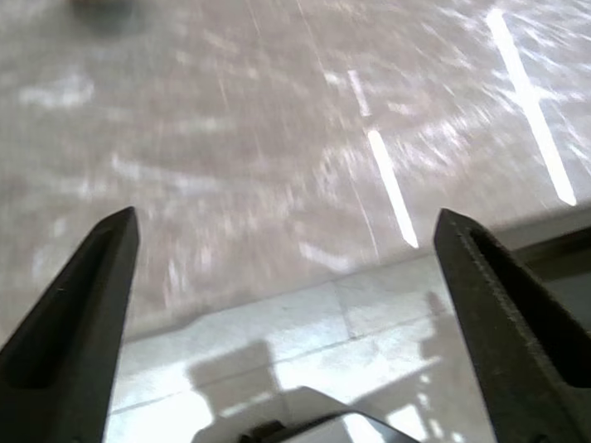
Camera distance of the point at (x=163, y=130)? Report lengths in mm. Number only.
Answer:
330
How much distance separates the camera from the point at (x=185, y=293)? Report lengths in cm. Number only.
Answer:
30.4
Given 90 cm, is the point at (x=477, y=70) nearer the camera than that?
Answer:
yes
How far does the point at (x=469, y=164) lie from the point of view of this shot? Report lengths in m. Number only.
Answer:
0.398
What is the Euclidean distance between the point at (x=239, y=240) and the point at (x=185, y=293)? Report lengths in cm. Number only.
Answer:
4.6
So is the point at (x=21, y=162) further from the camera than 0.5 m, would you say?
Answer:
no
